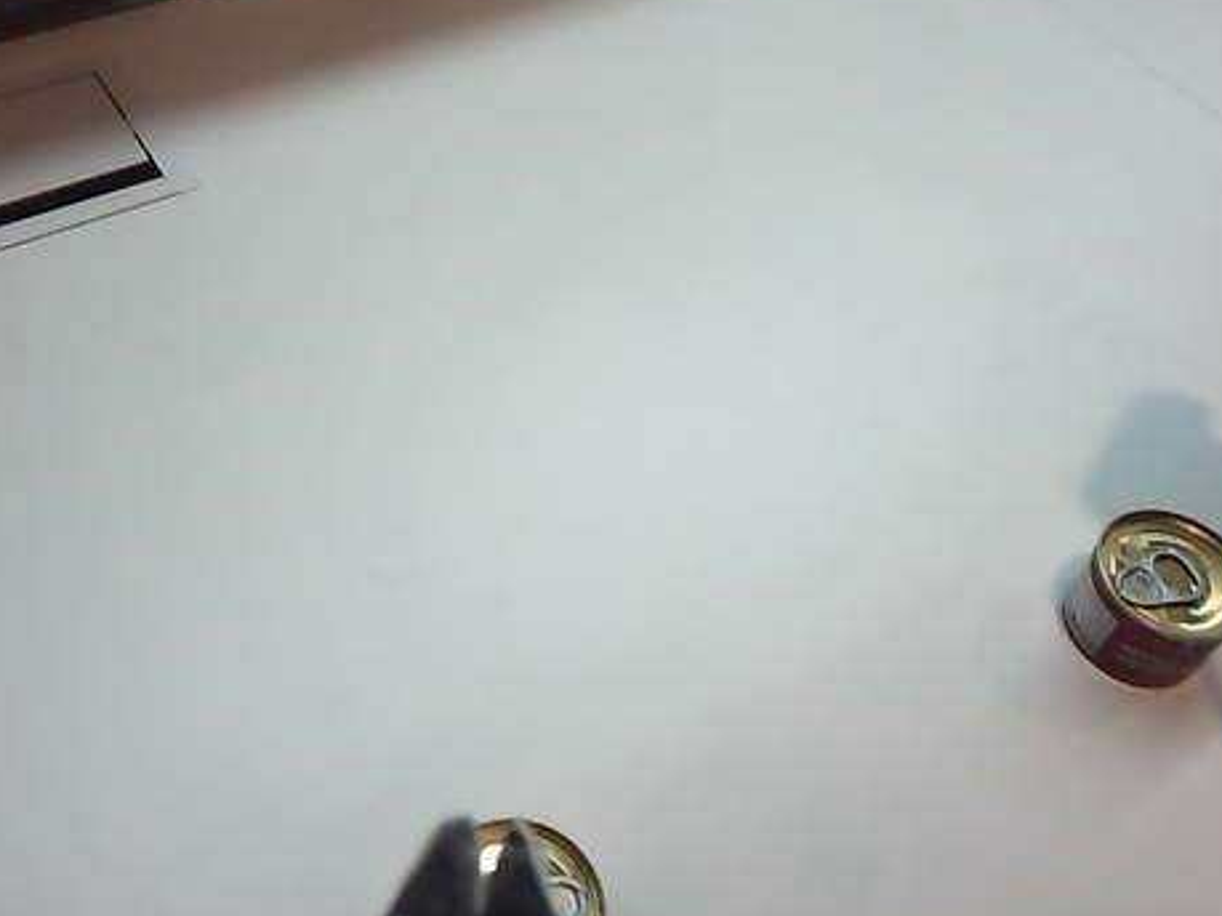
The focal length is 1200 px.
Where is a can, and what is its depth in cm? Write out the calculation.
Position in the image: (1162, 592)
Edge pixels: (1091, 660), (1217, 534)
Span in the image = √((1217 − 1091)² + (660 − 534)²) = 178 px
Actual span ≈ 6.5 cm
Distance = focal length × actual span / span in the image = 1200 × 6.5 / 178 = 43.8 cm
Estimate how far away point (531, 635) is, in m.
0.438
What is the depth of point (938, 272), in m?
0.580
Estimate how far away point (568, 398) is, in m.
0.513
